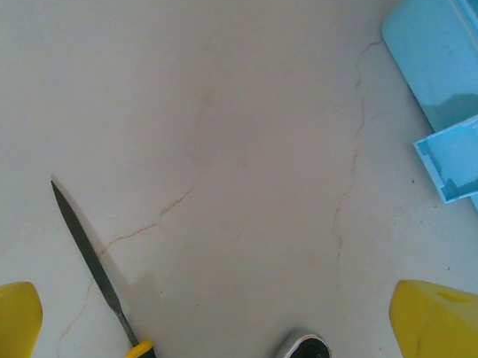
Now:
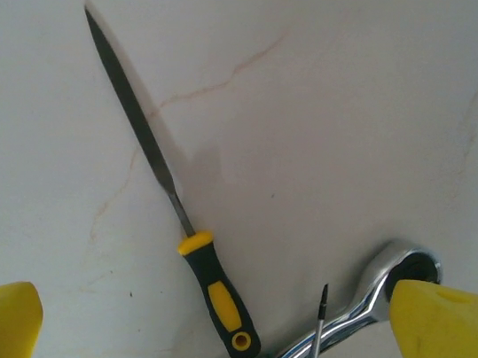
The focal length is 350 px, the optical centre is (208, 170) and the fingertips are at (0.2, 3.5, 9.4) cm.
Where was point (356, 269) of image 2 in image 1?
[270, 357]
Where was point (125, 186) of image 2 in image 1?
[83, 311]
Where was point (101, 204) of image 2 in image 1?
[64, 328]
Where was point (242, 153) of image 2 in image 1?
[171, 274]
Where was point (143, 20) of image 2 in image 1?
[93, 186]
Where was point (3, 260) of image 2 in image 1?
out of view
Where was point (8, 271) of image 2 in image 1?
out of view
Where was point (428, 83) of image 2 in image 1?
[302, 207]
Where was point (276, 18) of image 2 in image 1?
[187, 173]
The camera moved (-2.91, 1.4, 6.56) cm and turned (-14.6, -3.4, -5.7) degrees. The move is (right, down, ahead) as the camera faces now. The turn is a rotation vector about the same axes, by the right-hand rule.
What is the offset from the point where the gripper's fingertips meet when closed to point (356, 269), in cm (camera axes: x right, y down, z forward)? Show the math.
Match in image 1: (270, 357)
Lens distortion: small
Corrected for the turn = (270, 357) rotated by (14.6, 3.4, 5.7) degrees = (272, 261)
Parallax in x = 272 − 356 = -84 px
Pixels from centre = 272 − 208 = 64 px
Depth = (focal length × move right − pixels from centre × move ahead) ÷ parallax = (350 × (-2.91) − 64 × 6.56) ÷ (-84) = (-1018.5 − 419.84) ÷ (-84) = -1438.34 ÷ (-84) = 17.1 cm
Right of the camera = (x − centre x) × depth ÷ focal length = (356 − 208) × 17.1 ÷ 350 = 7.2 cm
Down from the camera = (y − centre y) × depth ÷ focal length = (269 − 170) × 17.1 ÷ 350 = 4.8 cm
Offset = (right, down, depth) − fingertips = (7.2, 4.8, 17.1) − (0.2, 3.5, 9.4) = (7.0, 1.3, 7.7) cm
Is that point where the fingertips would close? no
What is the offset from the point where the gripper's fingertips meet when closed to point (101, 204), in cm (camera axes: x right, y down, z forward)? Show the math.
Match in image 1: (64, 328)
Lens distortion: small, but the parallax is too slight for a reliable depth
Depth by eye ≈ 16.0 cm
Right of the camera = (x − centre x) × depth ÷ focal length = (101 − 208) × 16.0 ÷ 350 = -4.9 cm
Down from the camera = (y − centre y) × depth ÷ focal length = (204 − 170) × 16.0 ÷ 350 = 1.6 cm
Offset = (right, down, depth) − fingertips = (-4.9, 1.6, 16.0) − (0.2, 3.5, 9.4) = (-5.1, -1.9, 6.6) cm
Is that point where the fingertips would close? no
